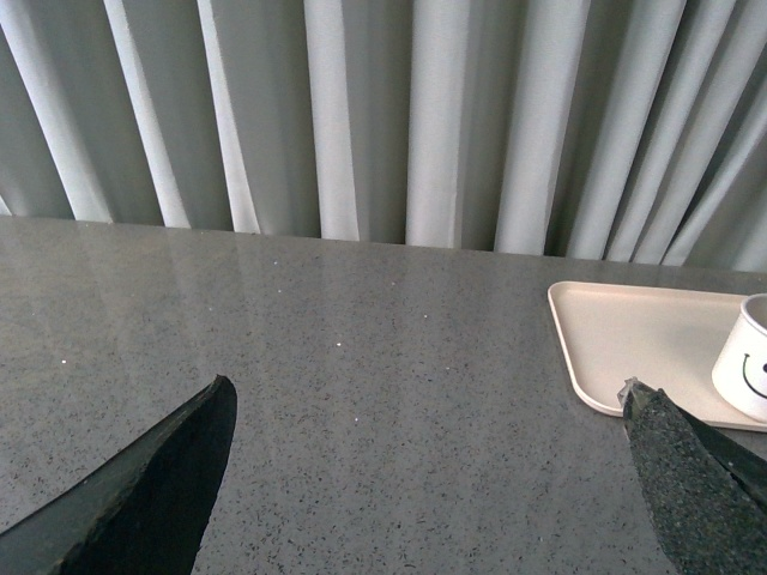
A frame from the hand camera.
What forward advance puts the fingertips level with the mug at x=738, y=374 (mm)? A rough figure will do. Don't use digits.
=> two hundred forty-nine millimetres
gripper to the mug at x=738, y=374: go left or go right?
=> right
